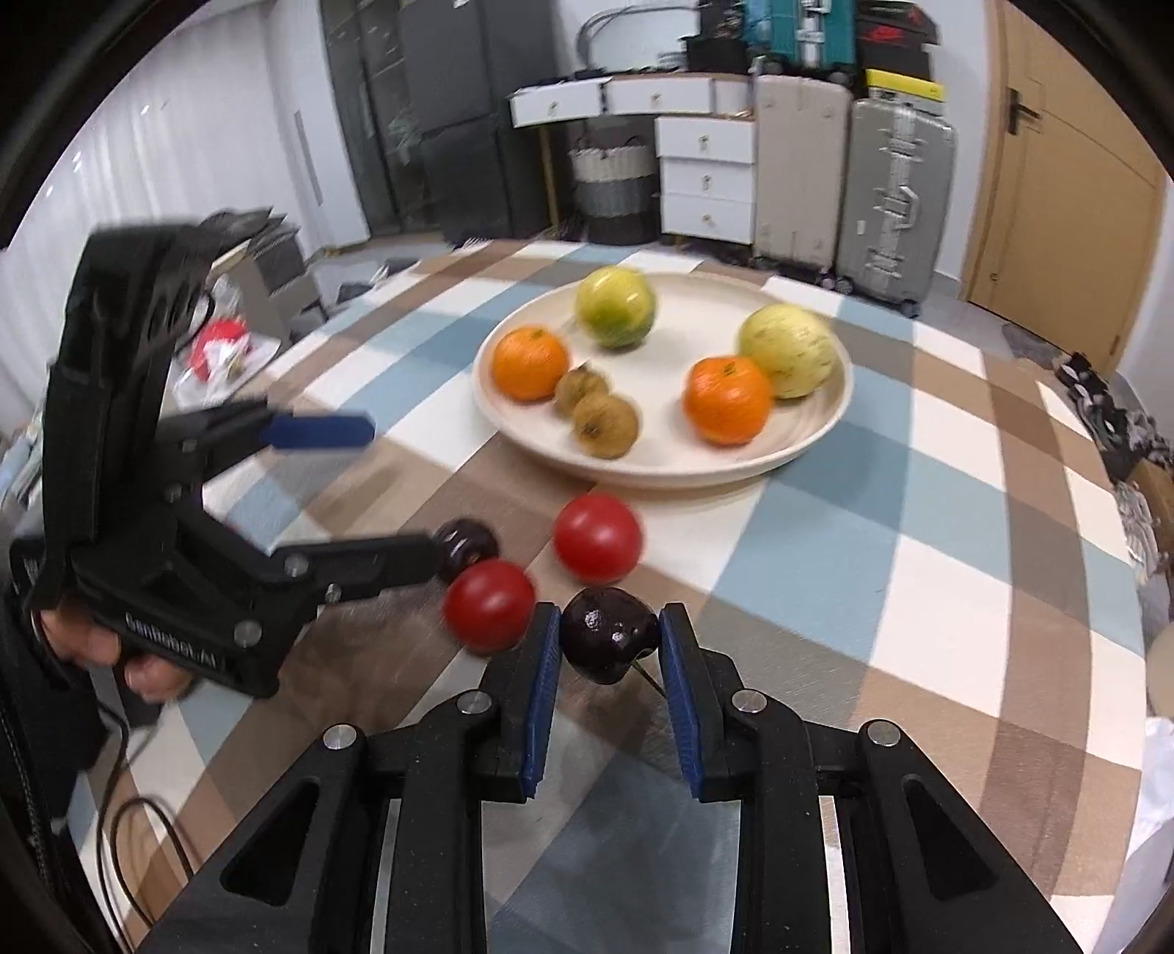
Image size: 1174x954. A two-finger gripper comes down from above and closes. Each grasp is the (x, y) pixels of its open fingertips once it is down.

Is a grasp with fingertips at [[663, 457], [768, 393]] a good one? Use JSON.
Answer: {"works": true}

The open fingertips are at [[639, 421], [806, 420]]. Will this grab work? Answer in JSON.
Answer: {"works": true}

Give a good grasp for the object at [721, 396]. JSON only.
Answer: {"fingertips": [[655, 426], [792, 420]]}

